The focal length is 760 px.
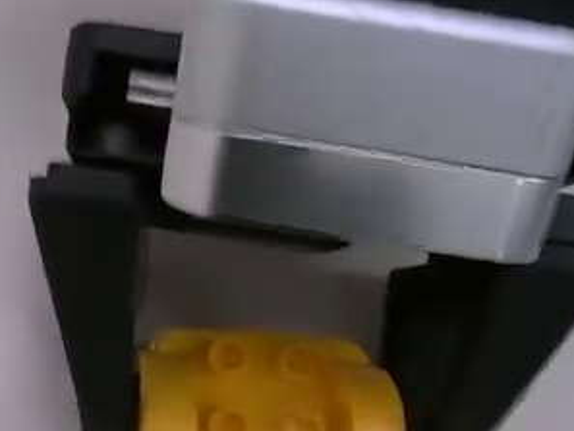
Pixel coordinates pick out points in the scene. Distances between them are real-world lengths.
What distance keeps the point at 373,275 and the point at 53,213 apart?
0.110 meters

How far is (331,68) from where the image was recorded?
0.249ft

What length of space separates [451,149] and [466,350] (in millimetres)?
79

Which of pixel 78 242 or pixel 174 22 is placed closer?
pixel 78 242

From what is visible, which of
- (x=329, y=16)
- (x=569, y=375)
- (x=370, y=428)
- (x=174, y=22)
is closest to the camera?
(x=329, y=16)

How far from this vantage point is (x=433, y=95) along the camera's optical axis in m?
0.078

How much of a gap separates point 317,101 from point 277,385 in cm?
10.2

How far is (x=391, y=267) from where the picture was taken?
8.64 inches

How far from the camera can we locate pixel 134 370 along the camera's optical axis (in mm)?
142

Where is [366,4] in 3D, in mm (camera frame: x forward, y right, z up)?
(76, 7, 20)

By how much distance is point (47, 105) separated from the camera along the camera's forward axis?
0.723ft

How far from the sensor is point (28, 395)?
0.173 meters

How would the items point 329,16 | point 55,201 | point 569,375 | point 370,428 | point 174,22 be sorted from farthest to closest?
point 174,22
point 569,375
point 370,428
point 55,201
point 329,16

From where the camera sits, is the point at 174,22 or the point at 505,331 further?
the point at 174,22

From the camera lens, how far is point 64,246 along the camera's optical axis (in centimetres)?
13.0

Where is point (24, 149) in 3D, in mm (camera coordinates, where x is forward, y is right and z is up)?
(210, -74, 19)

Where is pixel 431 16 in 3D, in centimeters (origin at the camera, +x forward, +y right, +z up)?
(7.7, 1.3, 1.8)

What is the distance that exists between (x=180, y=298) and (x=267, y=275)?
25 mm

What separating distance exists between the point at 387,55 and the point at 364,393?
10.1cm

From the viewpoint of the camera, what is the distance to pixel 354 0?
7.6cm

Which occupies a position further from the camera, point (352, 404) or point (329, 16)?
point (352, 404)

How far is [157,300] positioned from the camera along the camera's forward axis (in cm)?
19.5
